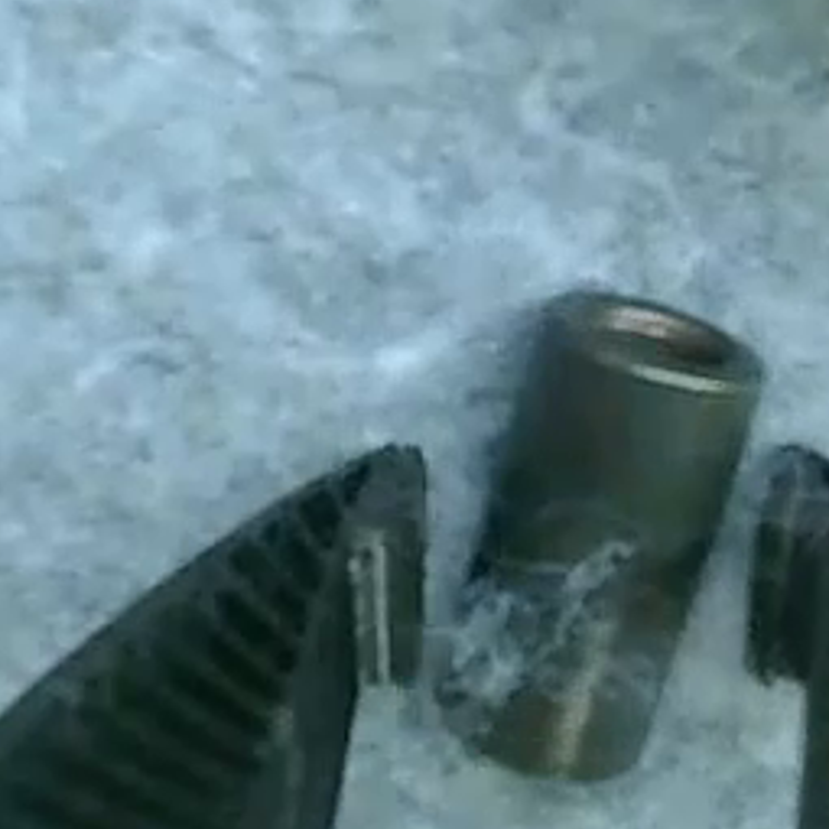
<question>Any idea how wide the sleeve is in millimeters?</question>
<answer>17</answer>
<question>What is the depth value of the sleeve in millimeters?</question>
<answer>108</answer>
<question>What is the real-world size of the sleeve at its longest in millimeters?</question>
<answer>37</answer>
